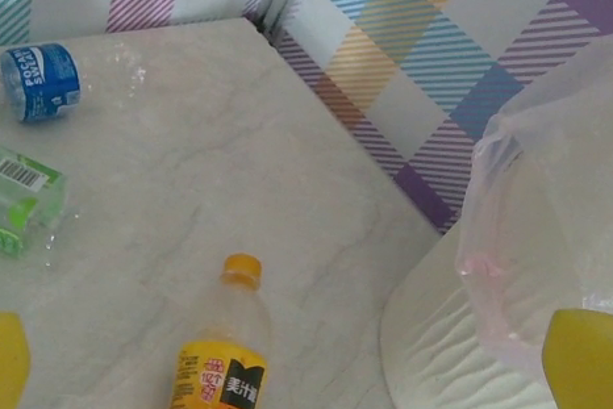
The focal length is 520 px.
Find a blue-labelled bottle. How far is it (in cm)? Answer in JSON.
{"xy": [38, 82], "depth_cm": 42.4}
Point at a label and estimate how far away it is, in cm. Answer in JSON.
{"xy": [219, 382], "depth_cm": 31.9}
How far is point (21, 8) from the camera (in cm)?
50.6
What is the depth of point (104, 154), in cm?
47.1
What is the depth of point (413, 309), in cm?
41.5
